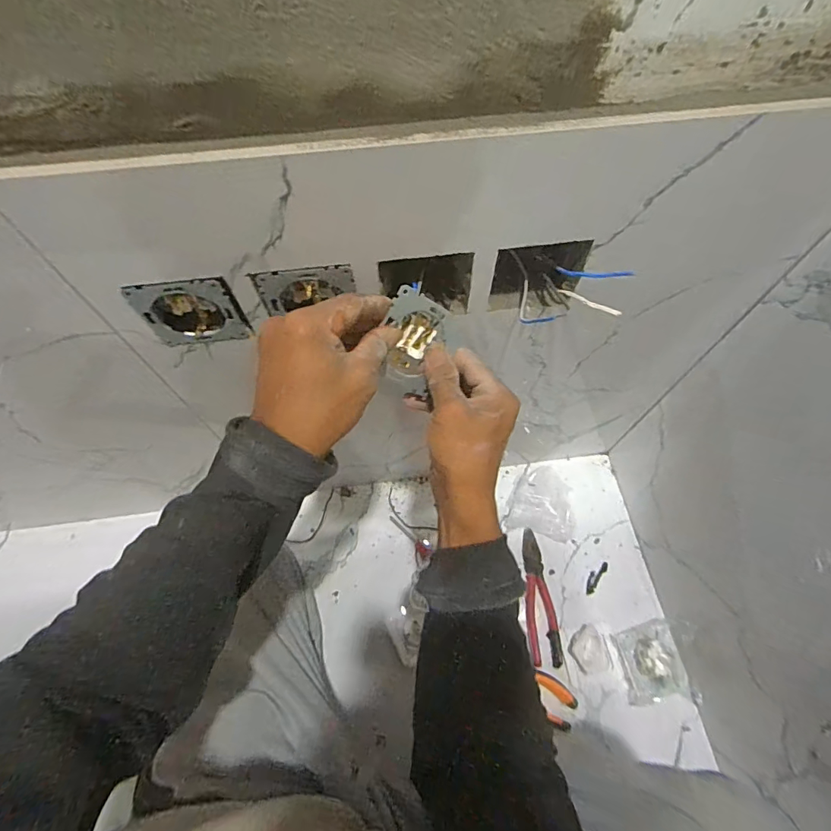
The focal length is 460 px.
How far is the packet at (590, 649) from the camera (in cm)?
66.9
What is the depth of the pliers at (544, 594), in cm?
70.9
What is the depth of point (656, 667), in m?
0.628
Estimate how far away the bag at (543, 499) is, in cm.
76.2
